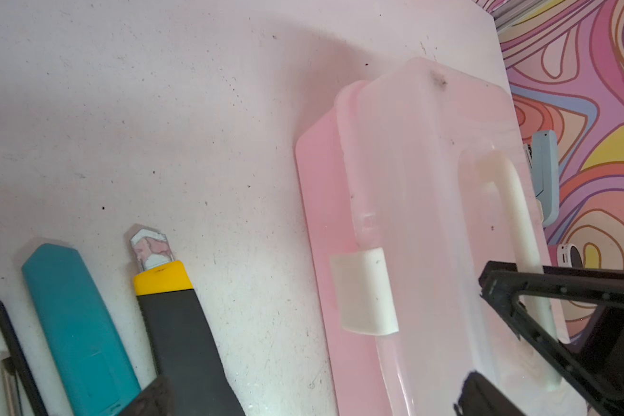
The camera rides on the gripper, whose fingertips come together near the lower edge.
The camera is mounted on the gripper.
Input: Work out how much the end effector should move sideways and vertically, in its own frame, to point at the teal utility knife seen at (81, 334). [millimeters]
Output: 117 to the left, 36 down
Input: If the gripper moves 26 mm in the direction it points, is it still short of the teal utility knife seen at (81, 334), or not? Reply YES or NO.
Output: YES
